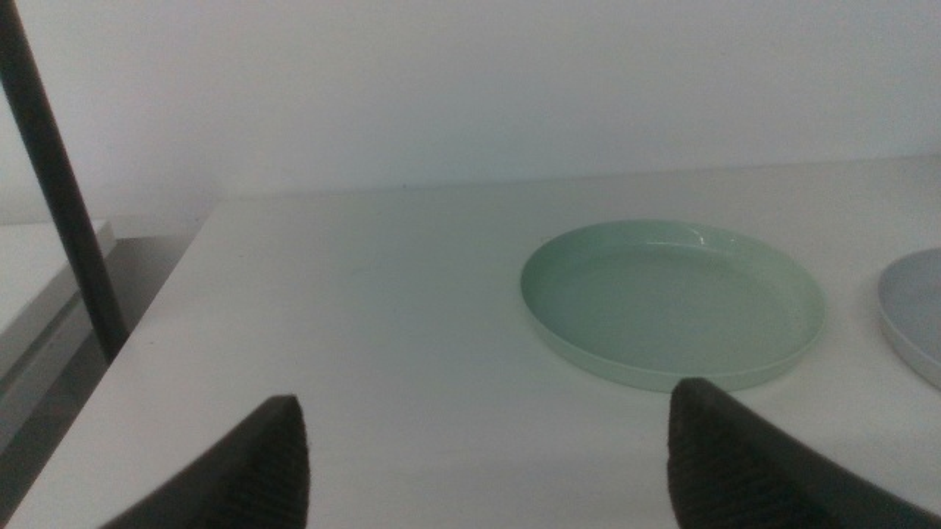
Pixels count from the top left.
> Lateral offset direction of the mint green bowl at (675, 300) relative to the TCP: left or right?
right
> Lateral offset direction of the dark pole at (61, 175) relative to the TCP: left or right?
left
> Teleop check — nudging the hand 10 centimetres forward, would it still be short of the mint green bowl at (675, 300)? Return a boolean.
true
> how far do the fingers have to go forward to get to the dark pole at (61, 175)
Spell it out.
twenty-seven centimetres
